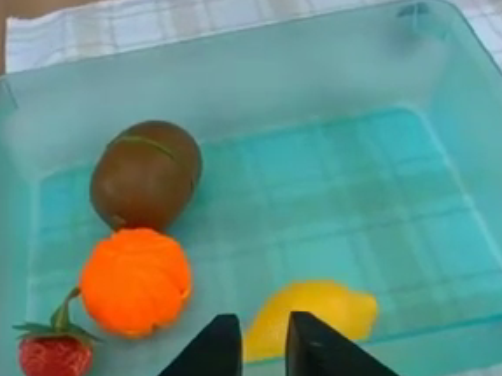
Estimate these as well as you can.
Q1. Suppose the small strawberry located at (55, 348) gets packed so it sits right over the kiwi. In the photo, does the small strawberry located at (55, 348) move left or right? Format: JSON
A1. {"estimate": "right"}

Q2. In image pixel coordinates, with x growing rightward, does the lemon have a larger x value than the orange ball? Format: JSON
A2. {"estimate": "yes"}

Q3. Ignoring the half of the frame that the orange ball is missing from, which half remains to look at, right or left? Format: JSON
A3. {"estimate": "left"}

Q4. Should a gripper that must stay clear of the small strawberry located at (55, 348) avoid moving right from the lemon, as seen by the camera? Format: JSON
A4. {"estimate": "no"}

